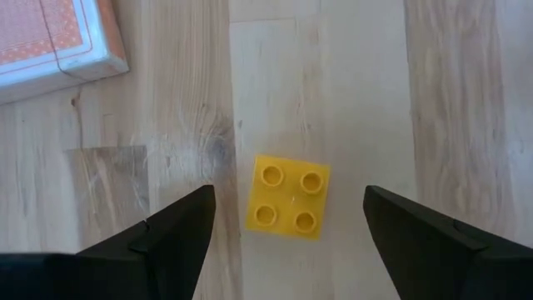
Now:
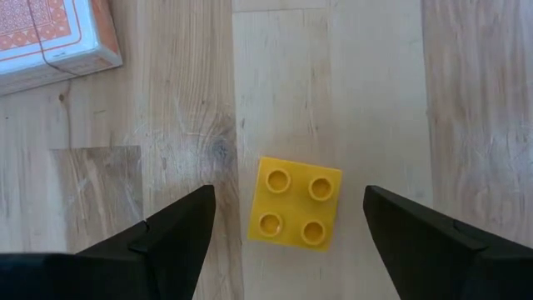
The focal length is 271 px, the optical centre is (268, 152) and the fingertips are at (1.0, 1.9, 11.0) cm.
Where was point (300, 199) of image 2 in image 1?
[292, 192]
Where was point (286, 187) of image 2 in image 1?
[279, 181]
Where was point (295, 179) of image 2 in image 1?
[287, 174]
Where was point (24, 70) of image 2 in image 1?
[41, 77]
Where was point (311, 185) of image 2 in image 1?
[302, 179]
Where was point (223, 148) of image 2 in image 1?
[222, 147]
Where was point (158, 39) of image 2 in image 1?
[161, 46]
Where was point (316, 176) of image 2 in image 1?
[306, 171]
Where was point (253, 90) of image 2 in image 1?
[250, 93]
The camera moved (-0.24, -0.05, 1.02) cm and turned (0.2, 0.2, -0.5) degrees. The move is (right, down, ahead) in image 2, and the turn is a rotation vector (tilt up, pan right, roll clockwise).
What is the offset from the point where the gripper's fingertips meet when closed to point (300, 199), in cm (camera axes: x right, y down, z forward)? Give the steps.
Match in image 1: (292, 192)
Lens distortion: small
Corrected for the turn = (292, 192) rotated by (-0.2, -0.2, 0.5) degrees = (291, 193)
Shift in x = 291 - 300 = -9 px, too small to triangulate
Estimated depth ≈ 10.1 cm
Right of the camera = (x - centre x) * depth / focal length = (300 - 268) * 10.1 / 271 = 1.2 cm
Down from the camera = (y - centre y) * depth / focal length = (199 - 152) * 10.1 / 271 = 1.8 cm
From the fingertips = (right, down, depth) - fingertips = (1.2, 1.8, 10.1) - (1.0, 1.9, 11.0) = (0.2, -0.1, -0.9) cm
Between the fingers? yes
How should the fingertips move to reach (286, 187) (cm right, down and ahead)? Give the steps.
Match in image 1: (279, 181)
Lens distortion: small
Corrected for the turn = (279, 181) rotated by (-0.2, -0.2, 0.5) degrees = (278, 182)
Shift in x = 278 - 286 = -8 px, too small to triangulate
Estimated depth ≈ 9.9 cm
Right of the camera = (x - centre x) * depth / focal length = (286 - 268) * 9.9 / 271 = 0.7 cm
Down from the camera = (y - centre y) * depth / focal length = (187 - 152) * 9.9 / 271 = 1.3 cm
From the fingertips = (right, down, depth) - fingertips = (0.7, 1.3, 9.9) - (1.0, 1.9, 11.0) = (-0.3, -0.6, -1.1) cm
Between the fingers? yes
